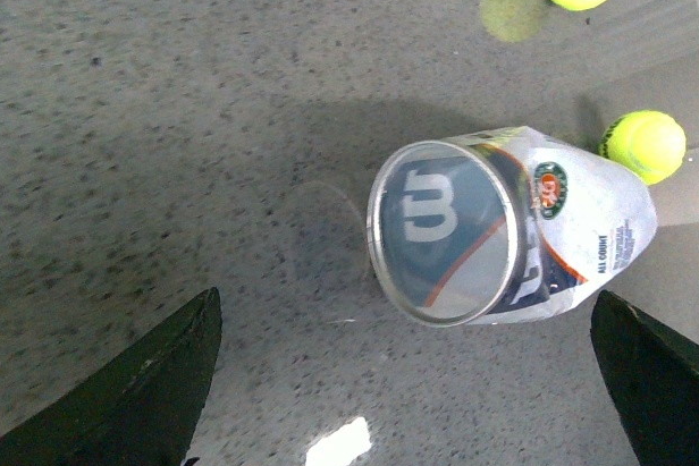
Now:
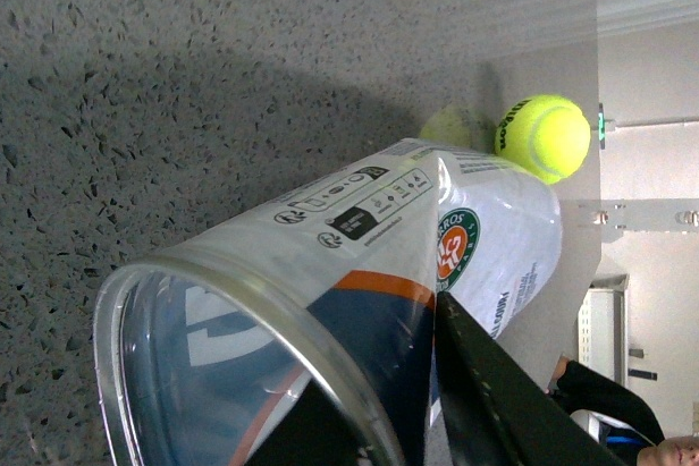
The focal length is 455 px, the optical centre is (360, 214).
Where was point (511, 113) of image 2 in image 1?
[609, 131]
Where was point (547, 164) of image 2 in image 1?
[647, 166]
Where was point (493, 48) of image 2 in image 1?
[585, 83]
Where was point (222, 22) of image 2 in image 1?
[414, 106]
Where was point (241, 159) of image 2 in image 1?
hidden
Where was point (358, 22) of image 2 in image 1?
[481, 89]
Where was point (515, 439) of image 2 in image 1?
on the gripper
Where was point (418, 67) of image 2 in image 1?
[525, 109]
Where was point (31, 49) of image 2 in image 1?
[350, 134]
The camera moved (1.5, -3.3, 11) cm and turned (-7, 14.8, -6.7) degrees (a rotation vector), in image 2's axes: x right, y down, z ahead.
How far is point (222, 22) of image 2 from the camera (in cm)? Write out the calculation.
Same point in image 1: (414, 106)
Lens distortion: small
Corrected for the turn = (414, 106) rotated by (7, -14.8, 6.7) degrees = (312, 46)
Shift in x = 312 - 222 = 90 px
Pixels from centre = 312 - 360 = -48 px
Depth = (focal length * move right - pixels from centre * move ahead) / shift = (455 * 1.5 - (-48) * 11) / 90 = (682.5 - (-528)) / 90 = 1210.5 / 90 = 13.4 cm
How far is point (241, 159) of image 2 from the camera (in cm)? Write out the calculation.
Same point in image 1: hidden, so can't triangulate
Estimated depth ~ 13.9 cm
